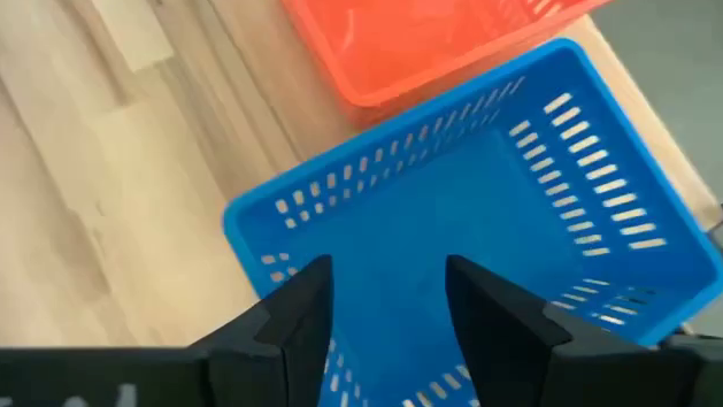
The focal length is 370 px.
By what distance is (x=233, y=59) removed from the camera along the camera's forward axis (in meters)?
0.348

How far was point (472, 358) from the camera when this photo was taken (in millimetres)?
87

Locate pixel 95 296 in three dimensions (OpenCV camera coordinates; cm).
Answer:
(-21.2, 7.4, 29.2)

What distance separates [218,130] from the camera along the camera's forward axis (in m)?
0.333

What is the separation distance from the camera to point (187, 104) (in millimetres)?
333

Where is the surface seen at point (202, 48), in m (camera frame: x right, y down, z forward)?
(-0.148, -0.144, 0.346)

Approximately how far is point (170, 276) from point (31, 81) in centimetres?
20.9

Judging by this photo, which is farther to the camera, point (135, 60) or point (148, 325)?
point (135, 60)

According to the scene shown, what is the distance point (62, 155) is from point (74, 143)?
1.4 cm

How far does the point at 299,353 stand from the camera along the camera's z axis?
6.7 centimetres

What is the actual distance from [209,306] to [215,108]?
0.570 feet

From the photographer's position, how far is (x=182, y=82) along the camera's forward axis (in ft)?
1.104

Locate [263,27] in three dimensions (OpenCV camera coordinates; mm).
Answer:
(-95, -171, 359)

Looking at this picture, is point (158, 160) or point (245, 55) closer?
point (158, 160)

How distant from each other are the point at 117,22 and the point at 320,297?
0.384 meters

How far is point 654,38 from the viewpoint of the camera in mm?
1260

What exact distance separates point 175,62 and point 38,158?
0.138 meters

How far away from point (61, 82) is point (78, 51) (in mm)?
32

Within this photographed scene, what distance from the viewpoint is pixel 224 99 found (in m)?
0.339

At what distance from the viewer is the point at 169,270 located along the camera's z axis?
0.998 feet
